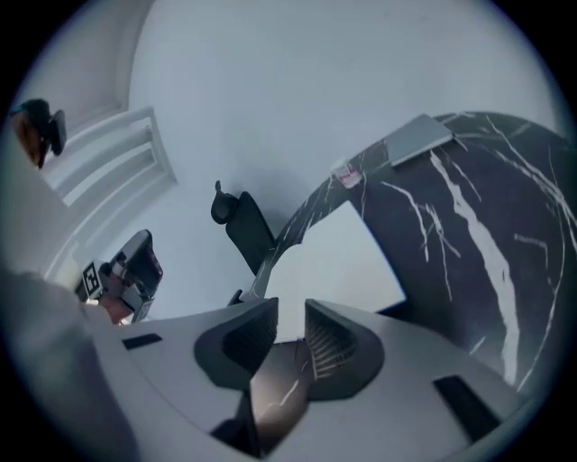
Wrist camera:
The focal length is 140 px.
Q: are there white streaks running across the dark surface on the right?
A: yes, there are
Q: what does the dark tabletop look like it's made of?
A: it looks like black marble, or something made to look like it.
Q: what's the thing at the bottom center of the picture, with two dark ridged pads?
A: it's the gripper, with its two fingers facing each other.
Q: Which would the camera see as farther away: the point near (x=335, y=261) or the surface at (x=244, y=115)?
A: The surface at (x=244, y=115).
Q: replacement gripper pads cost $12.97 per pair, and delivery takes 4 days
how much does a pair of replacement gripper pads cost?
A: a pair costs $12.97.
